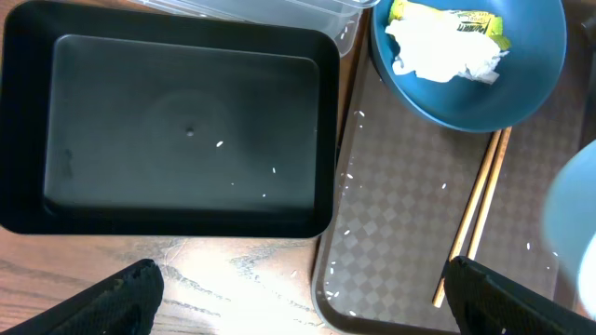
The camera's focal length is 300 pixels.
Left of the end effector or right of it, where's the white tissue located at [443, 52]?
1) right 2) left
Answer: 1) right
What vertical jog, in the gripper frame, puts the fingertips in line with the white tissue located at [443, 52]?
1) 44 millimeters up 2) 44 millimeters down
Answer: 1) 44 millimeters up
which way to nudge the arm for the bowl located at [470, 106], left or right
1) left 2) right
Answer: 2) right
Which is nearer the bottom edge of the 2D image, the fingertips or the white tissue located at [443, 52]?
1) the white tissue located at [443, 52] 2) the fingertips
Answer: 2) the fingertips
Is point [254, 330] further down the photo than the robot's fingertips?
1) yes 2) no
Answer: 1) yes
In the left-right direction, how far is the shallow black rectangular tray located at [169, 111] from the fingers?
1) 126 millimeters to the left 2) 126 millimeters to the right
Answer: 1) 126 millimeters to the left
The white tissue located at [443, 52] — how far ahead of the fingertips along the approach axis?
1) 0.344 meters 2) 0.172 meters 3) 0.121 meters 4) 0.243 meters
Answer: 4) 0.243 meters
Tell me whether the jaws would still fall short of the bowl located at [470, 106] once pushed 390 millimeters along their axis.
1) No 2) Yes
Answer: 1) No
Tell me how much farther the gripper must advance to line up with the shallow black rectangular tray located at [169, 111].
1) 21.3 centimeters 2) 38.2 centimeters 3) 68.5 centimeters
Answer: 1) 21.3 centimeters
